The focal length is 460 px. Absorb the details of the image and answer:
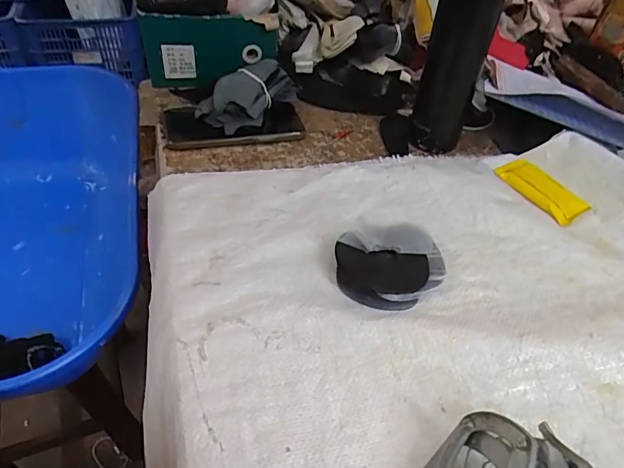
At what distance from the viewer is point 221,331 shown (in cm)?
36.2

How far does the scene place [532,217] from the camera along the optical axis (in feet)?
1.625

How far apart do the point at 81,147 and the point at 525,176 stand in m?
0.732

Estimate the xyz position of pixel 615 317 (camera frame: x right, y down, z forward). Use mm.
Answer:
(262, 72, 397)

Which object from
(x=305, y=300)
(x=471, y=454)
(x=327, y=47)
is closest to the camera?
(x=471, y=454)

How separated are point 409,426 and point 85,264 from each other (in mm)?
571

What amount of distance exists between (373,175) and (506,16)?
0.367m

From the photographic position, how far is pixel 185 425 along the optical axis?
31.2 centimetres

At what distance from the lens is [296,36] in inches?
28.48

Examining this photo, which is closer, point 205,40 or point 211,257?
point 211,257

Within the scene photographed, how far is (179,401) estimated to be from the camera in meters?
0.326

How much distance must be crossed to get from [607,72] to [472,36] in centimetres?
31.0

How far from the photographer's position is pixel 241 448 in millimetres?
303

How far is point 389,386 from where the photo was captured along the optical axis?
0.347 m

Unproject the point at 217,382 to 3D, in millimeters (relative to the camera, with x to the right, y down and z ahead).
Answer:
(-68, 108, 334)

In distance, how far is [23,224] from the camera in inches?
30.25

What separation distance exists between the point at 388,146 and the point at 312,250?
0.226 m

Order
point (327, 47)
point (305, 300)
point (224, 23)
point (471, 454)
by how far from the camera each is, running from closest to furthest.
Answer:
point (471, 454) → point (305, 300) → point (224, 23) → point (327, 47)

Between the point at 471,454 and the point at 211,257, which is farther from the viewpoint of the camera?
the point at 211,257

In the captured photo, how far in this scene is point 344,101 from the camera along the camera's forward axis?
65.5cm

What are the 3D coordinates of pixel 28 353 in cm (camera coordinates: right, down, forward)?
(-35.1, 14.8, 56.8)

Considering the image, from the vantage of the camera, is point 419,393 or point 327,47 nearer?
point 419,393

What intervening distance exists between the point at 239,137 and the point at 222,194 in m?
0.096
